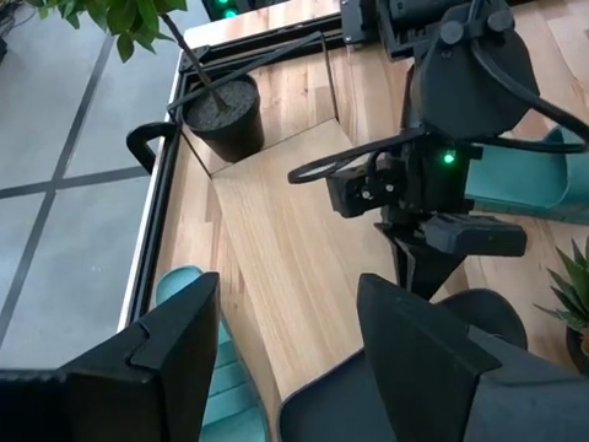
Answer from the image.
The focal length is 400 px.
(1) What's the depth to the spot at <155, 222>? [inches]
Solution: 23.7 in.
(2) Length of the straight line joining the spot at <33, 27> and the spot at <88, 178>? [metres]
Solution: 2.197 m.
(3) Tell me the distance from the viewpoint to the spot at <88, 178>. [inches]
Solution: 83.7 in.
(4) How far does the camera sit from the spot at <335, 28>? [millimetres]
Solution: 740 mm.
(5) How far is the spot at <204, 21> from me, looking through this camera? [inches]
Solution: 99.4 in.
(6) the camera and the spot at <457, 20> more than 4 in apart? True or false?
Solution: True.
